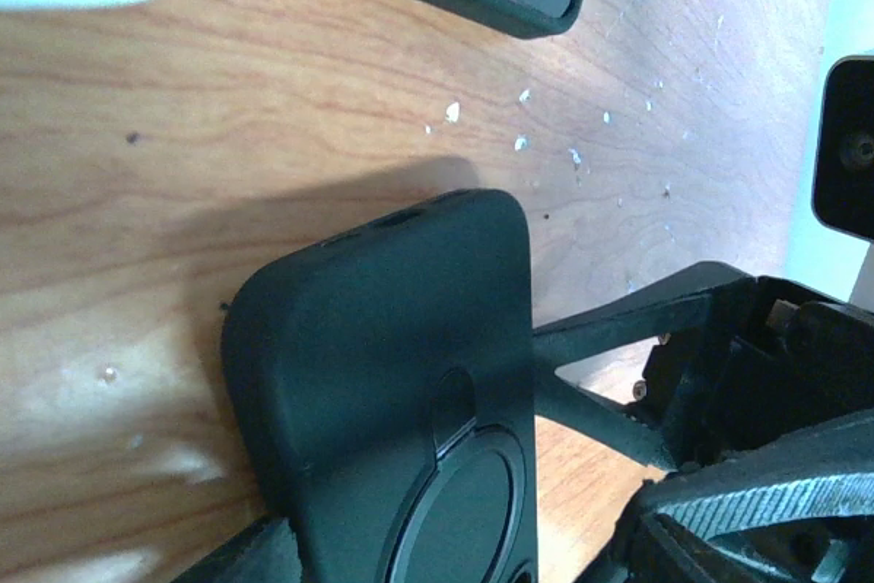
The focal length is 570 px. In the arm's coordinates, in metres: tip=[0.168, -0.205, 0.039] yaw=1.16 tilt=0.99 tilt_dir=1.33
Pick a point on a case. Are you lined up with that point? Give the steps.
Case: pixel (418, 412)
Spot straight below the gripper: (384, 516)
Gap right in the picture: about 0.010 m
Gap up in the picture: about 0.017 m
Picture right, in the arm's axes = (cos(yaw), sin(yaw)) = (cos(1.16), sin(1.16)) = (0.399, 0.917)
Picture up, in the arm's axes = (-sin(yaw), cos(yaw)) = (-0.917, 0.399)
Move = gap right * picture right + gap up * picture up = 0.010 * (0.399, 0.917) + 0.017 * (-0.917, 0.399) = (-0.012, 0.016) m
Goal = tip + move = (0.168, -0.205) + (-0.012, 0.016) = (0.156, -0.189) m
Length of the move = sqrt((-0.012)^2 + 0.016^2) = 0.02000 m
Lined up (within 0.02 m)? 0.02000 >= 0.02, so no
